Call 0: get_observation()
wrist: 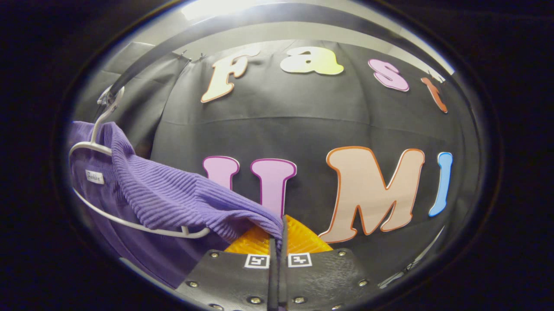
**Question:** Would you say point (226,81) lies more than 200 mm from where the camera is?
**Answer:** yep

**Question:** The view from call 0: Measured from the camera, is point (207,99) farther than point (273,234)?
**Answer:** yep

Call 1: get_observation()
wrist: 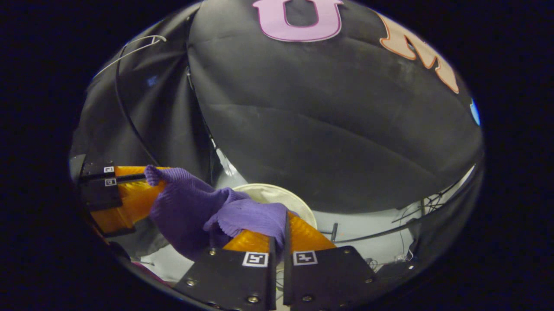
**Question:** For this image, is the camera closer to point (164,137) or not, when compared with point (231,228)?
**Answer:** nope

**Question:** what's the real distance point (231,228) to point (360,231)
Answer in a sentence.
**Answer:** It's about 1013 mm.

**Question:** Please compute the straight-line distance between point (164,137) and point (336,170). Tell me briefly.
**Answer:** About 808 mm, straight-line.

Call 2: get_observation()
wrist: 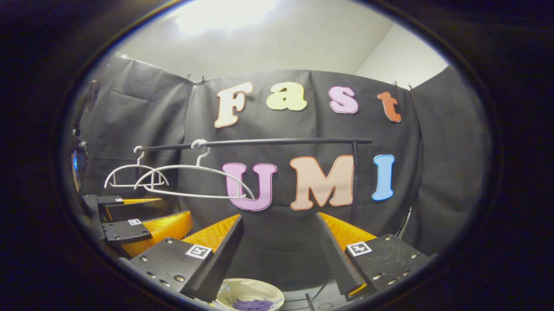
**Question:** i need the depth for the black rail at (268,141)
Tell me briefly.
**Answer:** About 378 mm.

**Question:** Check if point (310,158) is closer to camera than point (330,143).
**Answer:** nope

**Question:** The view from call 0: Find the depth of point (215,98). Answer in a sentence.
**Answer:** It's 466 mm away.

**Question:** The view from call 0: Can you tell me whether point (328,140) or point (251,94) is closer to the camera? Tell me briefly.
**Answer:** Point (328,140).

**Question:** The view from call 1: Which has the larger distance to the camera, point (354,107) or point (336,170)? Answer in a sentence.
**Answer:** That would be point (336,170).

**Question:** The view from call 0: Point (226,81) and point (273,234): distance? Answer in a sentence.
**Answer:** It's about 619 mm.

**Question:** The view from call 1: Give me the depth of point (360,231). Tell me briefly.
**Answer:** 720 mm, roughly.

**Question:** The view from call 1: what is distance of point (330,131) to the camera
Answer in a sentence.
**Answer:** The depth is 436 mm.

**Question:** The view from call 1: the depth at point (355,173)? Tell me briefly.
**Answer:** Maybe 528 mm.

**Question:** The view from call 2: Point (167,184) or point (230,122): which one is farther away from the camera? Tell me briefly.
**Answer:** Probably point (230,122).

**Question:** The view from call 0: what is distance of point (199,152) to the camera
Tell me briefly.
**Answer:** Estimated at 435 mm.

